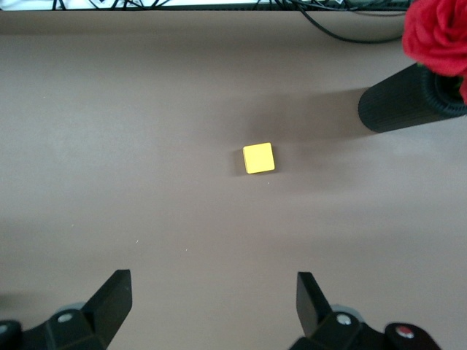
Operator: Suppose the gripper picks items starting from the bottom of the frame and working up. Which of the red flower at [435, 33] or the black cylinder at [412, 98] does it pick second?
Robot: the red flower
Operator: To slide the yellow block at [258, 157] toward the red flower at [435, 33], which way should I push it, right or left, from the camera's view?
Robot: right
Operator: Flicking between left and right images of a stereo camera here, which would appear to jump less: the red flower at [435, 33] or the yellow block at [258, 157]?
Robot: the yellow block
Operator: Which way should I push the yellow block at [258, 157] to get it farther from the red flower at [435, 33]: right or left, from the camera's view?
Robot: left
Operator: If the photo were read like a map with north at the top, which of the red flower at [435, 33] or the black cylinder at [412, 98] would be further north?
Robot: the red flower
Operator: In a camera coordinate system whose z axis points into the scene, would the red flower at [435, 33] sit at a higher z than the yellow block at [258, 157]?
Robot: no
